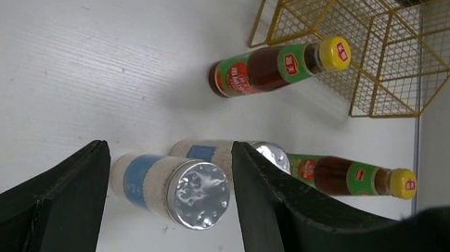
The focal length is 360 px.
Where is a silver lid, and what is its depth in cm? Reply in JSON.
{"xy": [199, 187], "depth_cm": 30.1}
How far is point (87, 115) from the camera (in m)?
0.407
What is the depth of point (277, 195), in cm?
8.7
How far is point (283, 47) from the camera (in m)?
0.390
